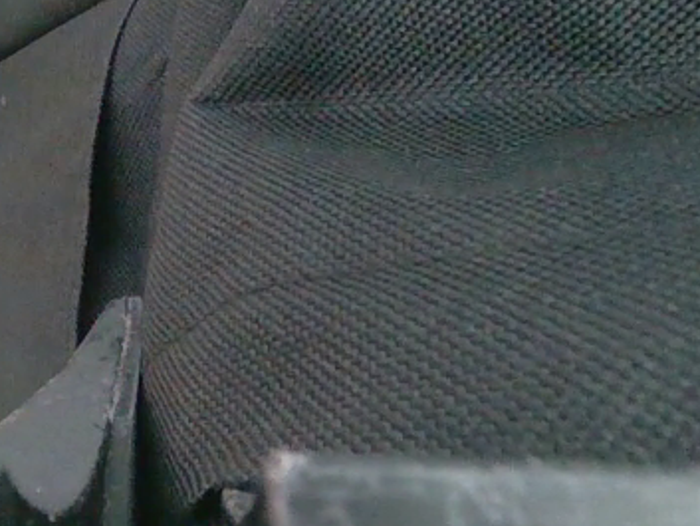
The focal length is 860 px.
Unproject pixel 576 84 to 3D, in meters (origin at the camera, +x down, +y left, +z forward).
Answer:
(-0.018, -0.022, 0.089)

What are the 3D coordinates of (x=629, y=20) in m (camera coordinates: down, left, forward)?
(-0.023, -0.026, 0.087)

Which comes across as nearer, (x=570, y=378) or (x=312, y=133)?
(x=570, y=378)

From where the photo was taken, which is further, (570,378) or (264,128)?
(264,128)

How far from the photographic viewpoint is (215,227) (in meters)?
0.092

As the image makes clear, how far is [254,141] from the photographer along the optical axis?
9.5 cm

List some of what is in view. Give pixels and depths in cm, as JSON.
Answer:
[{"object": "black fabric", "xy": [566, 100], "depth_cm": 8.9}]

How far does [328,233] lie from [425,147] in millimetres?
14

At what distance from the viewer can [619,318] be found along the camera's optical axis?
76mm

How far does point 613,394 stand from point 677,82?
0.032m

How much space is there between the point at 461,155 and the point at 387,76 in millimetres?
12

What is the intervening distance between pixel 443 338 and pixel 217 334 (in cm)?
2.3

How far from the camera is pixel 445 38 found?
91mm

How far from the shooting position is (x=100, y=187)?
0.552 ft

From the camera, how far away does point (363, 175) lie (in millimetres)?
90

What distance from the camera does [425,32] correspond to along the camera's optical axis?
9.1 centimetres

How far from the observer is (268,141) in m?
0.095
